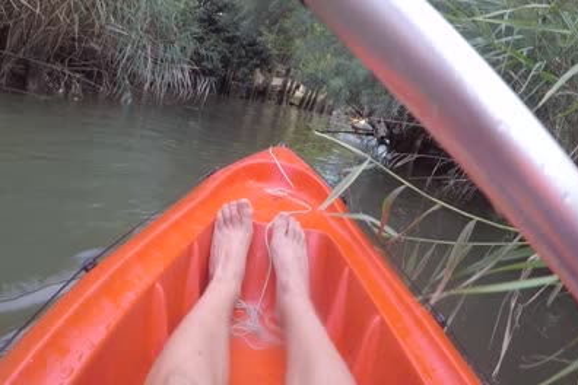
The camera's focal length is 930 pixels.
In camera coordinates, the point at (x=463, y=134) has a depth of 99.3 centimetres.
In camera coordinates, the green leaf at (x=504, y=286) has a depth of 170.0 centimetres.
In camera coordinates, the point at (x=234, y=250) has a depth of 255.8 centimetres.
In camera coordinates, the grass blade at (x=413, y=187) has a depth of 196.9 centimetres.
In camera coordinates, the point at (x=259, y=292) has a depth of 263.3 centimetres.
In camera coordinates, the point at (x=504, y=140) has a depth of 99.4 centimetres.
